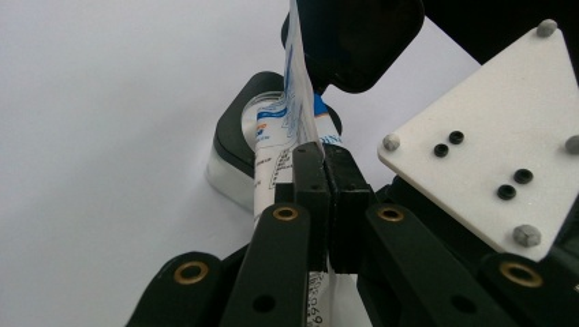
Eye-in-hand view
1. For this image, determine the depth of the point at (325, 162). (Unit: centimeters)
10.1
2. in the picture how much farther away the point at (118, 294) is than the point at (355, 194)
(Unit: centimeters)
11.3
3. Depth estimate for the point at (41, 132), please. (Unit: centimeters)
21.8
4. Range to the point at (126, 168)? (Unit: centimeters)
22.8
5. Let me know the depth of the point at (402, 45). (Unit: centimeters)
17.8
6. distance from camera to the point at (444, 116)? (Unit: centimeters)
13.3
